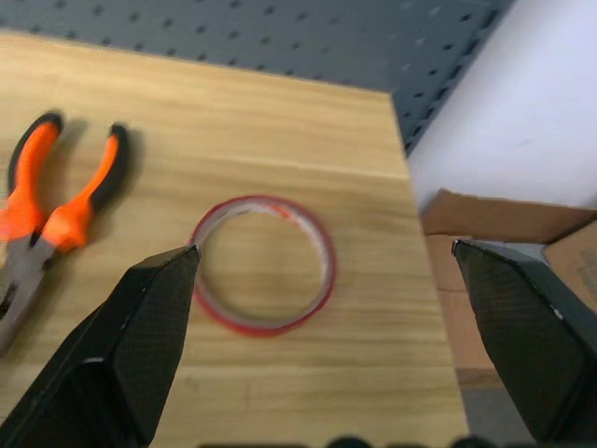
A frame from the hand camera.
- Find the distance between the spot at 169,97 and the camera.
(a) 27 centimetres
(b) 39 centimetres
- a
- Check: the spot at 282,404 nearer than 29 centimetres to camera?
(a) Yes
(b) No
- a
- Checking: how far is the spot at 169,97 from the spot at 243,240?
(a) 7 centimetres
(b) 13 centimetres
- b
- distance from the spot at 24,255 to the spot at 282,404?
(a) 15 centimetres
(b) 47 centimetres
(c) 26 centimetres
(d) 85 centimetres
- a
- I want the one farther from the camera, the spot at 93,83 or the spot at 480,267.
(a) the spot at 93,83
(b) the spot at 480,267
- a
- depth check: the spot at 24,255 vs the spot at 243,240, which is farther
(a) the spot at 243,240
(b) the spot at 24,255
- a
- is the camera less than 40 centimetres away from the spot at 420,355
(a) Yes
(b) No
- a
